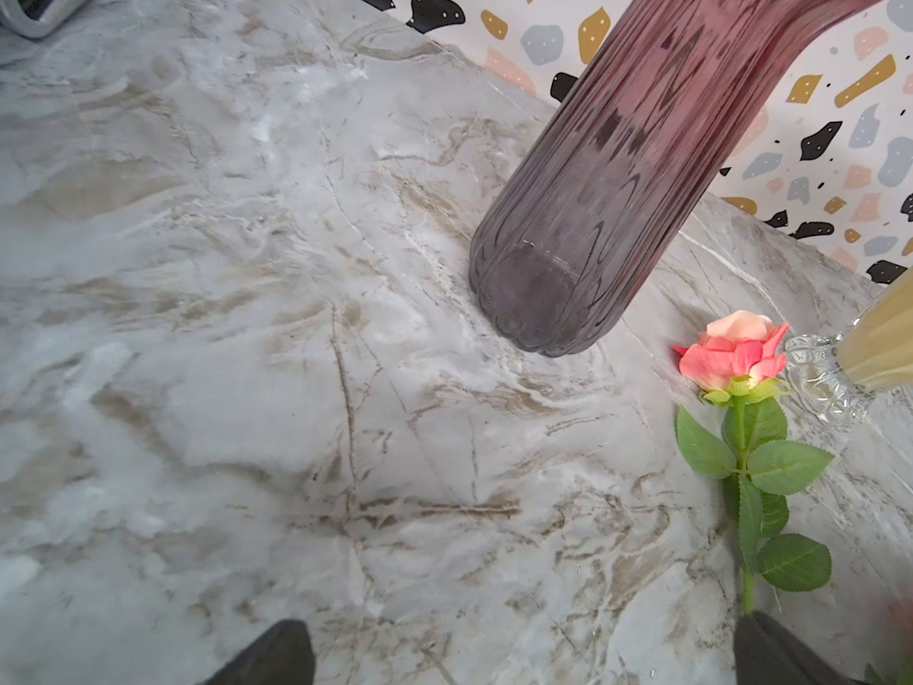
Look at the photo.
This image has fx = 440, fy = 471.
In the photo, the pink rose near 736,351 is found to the right of the gripper.
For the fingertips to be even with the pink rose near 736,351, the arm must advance 219 millimetres.
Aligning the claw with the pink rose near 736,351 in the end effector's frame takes 147 millimetres right and 28 millimetres down.
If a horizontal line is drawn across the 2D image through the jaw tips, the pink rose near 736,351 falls above it.
